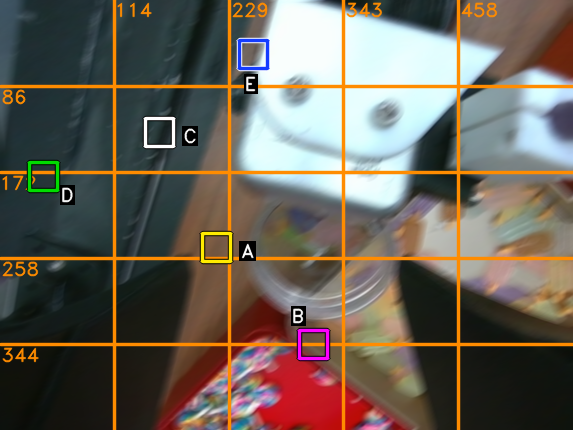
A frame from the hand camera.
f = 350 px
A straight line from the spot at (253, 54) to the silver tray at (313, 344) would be 206 mm long.
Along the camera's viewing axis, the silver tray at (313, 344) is 252 mm out.
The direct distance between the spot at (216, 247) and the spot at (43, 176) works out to 145 mm.
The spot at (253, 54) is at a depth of 237 mm.
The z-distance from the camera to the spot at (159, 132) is 258 mm.
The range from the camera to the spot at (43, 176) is 273 mm.
